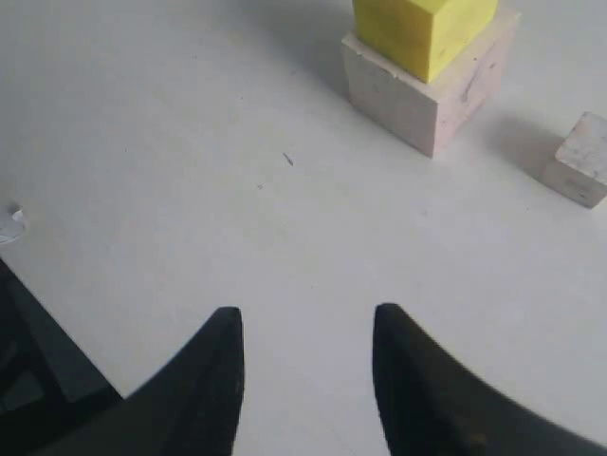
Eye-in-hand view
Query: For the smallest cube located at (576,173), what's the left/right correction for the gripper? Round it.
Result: 7 in right, approximately.
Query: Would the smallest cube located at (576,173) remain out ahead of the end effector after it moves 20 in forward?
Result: No
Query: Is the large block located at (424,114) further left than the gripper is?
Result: No
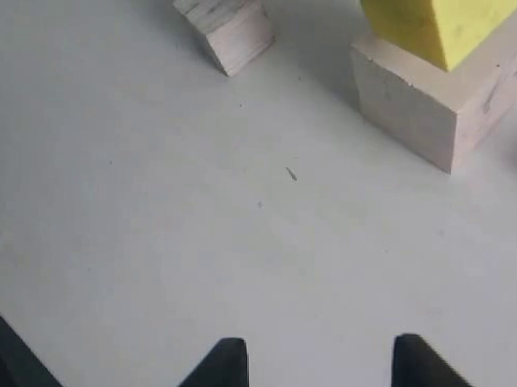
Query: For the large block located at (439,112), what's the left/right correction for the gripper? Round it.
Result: 3 in right, approximately.
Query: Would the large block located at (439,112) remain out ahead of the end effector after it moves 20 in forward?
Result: No
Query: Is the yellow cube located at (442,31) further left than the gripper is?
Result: No
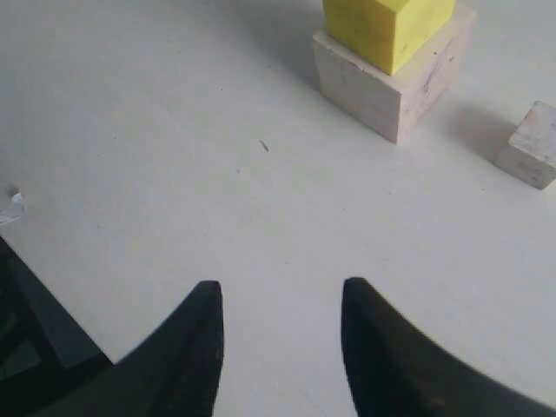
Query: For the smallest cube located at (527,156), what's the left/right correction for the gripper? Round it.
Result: 7 in right, approximately.
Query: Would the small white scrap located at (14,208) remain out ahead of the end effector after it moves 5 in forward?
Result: Yes
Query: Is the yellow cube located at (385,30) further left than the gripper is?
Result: No
